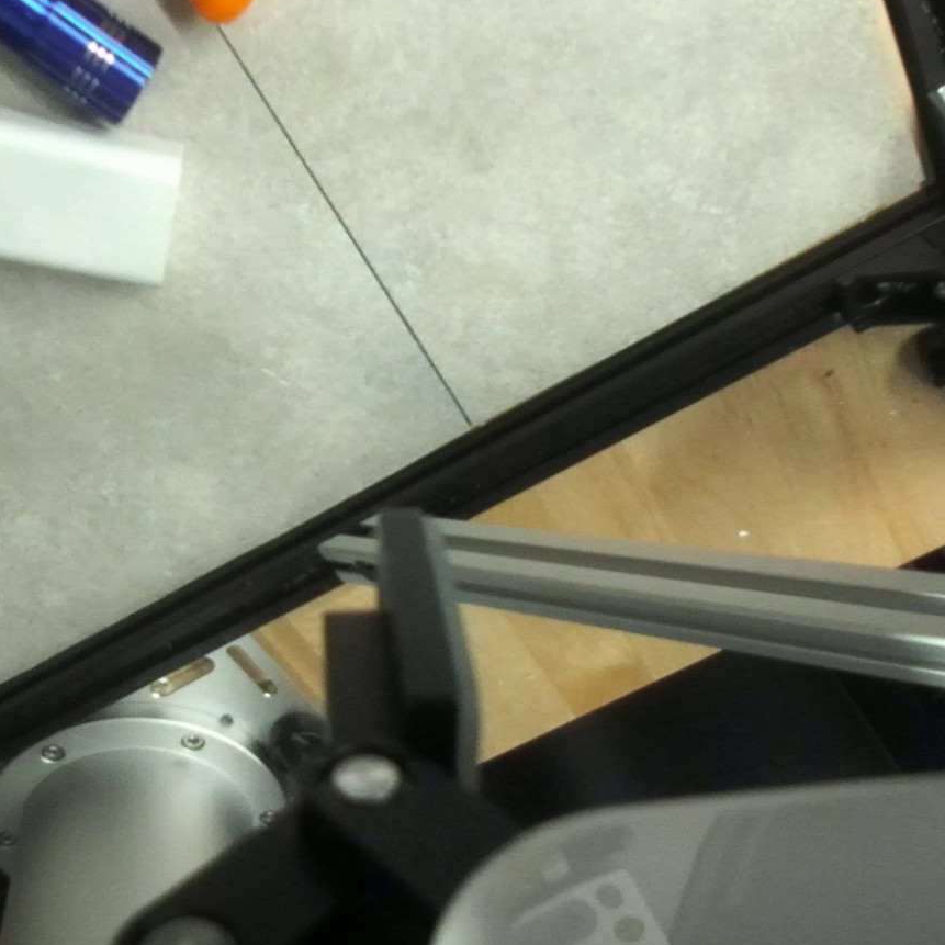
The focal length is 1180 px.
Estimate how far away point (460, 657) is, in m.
0.118
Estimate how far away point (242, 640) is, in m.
0.445
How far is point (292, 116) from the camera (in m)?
0.342
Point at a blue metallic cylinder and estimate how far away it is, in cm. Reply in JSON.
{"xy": [66, 31], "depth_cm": 30.5}
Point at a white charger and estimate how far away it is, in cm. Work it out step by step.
Position in the image: (74, 200)
Edge pixels: (42, 265), (66, 125)
Size in pixels = sqrt((66 - 42)^2 + (265 - 125)^2) = 142 px
Actual size: about 3.9 cm
Depth = focal length * actual size / size in pixels = 1180 * 3.9 / 142 = 32.4 cm
